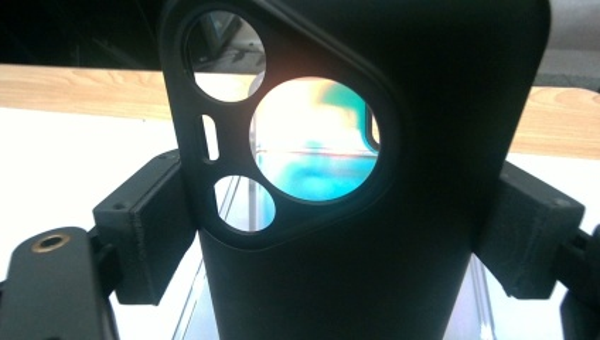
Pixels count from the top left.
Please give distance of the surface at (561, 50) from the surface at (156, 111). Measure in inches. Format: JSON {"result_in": 63.8}
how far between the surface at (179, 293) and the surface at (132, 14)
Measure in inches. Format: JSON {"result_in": 48.6}
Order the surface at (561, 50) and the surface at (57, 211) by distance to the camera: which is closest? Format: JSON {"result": "surface at (57, 211)"}
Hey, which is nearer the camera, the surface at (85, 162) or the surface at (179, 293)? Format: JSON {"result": "surface at (179, 293)"}
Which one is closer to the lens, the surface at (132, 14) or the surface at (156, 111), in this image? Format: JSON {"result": "surface at (156, 111)"}
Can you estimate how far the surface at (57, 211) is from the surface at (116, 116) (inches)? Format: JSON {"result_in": 5.1}
